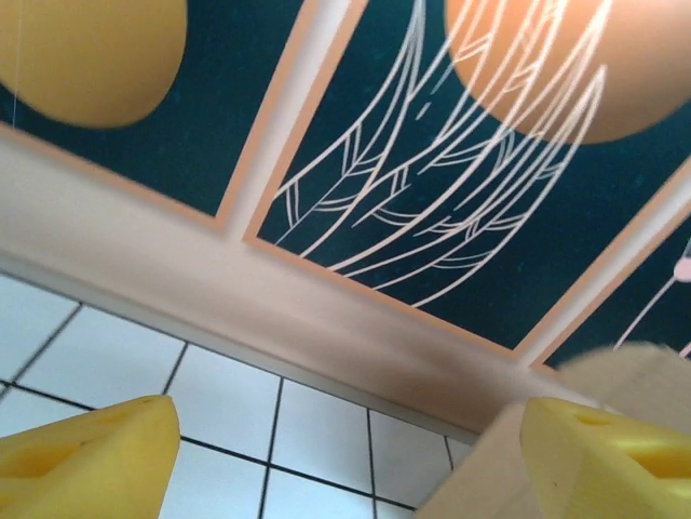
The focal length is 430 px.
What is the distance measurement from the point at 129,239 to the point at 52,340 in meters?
0.109

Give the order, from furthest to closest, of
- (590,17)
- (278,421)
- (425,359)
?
1. (425,359)
2. (278,421)
3. (590,17)

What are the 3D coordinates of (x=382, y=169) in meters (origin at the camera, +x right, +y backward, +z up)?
(0.034, -0.375, 0.081)

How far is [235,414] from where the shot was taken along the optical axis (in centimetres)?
37.3

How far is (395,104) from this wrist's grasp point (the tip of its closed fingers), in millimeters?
305

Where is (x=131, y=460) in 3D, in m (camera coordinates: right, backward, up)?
(-0.038, -0.075, -0.035)

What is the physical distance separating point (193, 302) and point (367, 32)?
0.982ft

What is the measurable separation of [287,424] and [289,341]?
0.096 meters

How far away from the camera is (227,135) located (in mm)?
360

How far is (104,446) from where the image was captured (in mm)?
69

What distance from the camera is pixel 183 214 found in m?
0.394

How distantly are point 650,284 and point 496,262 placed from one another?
0.167 meters

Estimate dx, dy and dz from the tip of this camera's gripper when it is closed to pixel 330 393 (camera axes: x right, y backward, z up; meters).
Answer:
(-0.015, -0.357, -0.104)

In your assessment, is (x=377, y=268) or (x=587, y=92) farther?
(x=377, y=268)

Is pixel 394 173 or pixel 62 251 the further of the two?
pixel 62 251

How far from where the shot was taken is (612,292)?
43.9 cm

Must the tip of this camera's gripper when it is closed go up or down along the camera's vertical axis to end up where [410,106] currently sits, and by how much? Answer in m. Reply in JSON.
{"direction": "up", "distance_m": 0.161}

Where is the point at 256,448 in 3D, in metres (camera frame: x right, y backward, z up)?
(-0.073, -0.357, -0.156)

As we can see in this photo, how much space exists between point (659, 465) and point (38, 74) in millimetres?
434

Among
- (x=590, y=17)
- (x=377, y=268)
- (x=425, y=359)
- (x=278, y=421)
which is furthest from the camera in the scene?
(x=425, y=359)

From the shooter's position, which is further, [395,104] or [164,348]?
[164,348]

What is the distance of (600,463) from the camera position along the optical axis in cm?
6.8

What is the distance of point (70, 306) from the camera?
0.381m

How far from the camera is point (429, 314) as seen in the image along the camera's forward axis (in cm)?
45.0

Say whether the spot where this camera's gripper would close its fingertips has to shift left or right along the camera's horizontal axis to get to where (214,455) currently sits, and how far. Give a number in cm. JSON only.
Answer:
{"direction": "left", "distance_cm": 10.3}

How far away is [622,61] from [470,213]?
165mm

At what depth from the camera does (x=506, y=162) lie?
37.2 cm
